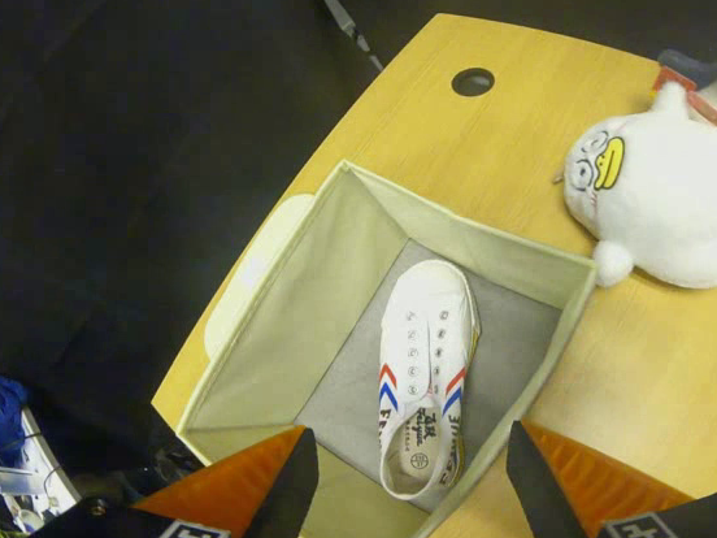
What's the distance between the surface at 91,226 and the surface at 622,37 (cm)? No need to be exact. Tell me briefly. About 99 centimeters, straight-line.
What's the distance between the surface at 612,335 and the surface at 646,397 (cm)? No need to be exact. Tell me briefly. About 7 centimeters, straight-line.
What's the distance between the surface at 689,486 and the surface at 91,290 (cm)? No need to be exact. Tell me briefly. About 106 centimeters, straight-line.
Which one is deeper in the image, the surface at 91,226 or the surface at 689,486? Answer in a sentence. The more distant is the surface at 91,226.
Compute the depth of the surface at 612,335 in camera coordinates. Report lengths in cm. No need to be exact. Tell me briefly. About 32 centimeters from the camera.
